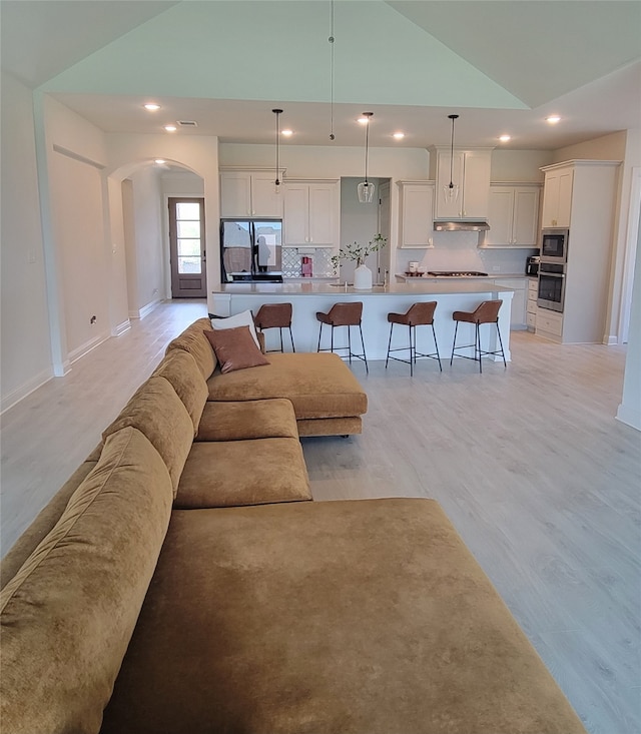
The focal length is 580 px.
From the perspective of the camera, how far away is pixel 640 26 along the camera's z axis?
4359 millimetres

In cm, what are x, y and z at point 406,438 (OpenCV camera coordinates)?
(64, 53, 434)

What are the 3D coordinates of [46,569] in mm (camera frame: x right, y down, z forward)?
(-582, 430, 1239)

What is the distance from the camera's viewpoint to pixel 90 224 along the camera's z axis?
745 cm

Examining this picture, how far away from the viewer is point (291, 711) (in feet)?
4.14

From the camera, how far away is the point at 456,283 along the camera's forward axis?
24.1 ft

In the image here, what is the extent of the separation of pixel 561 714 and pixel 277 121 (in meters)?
6.77

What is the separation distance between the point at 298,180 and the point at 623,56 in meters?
4.82

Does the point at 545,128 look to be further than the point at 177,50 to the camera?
Yes

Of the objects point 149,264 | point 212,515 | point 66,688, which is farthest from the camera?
point 149,264

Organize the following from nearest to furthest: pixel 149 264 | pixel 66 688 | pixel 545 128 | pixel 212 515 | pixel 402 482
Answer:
pixel 66 688 → pixel 212 515 → pixel 402 482 → pixel 545 128 → pixel 149 264

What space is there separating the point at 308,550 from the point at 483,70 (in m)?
5.70

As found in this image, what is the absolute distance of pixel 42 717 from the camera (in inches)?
38.3

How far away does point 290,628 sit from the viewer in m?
1.52

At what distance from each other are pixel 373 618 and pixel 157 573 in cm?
66

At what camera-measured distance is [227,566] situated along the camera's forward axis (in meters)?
1.80

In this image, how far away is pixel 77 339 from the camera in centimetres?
700

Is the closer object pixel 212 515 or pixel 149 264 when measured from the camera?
pixel 212 515

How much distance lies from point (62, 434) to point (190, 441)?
2166 millimetres

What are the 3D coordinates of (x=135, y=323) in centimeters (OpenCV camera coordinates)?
(-306, -71, 966)

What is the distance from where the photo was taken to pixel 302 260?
9047 mm

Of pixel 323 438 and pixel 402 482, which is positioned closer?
pixel 402 482

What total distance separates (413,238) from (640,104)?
350 centimetres
